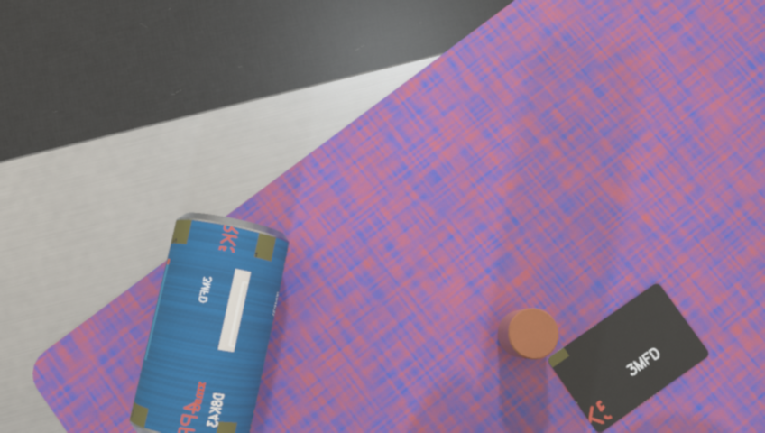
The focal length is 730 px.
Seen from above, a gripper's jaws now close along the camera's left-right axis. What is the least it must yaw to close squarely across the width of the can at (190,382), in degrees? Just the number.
7

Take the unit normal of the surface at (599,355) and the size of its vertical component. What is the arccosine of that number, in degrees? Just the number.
0

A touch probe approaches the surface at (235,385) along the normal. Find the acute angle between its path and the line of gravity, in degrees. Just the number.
47

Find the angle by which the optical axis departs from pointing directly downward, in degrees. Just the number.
9

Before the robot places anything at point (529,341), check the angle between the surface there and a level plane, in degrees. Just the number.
0

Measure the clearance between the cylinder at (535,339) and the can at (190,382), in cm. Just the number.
13.3

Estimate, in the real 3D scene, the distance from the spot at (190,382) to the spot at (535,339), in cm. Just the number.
19.1

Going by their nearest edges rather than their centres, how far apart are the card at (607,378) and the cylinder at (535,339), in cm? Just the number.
0.8

